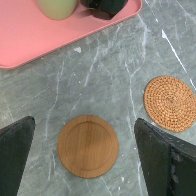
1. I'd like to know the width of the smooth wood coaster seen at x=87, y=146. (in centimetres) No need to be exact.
Roughly 9 centimetres.
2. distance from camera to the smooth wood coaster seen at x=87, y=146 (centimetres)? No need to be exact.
Approximately 26 centimetres.
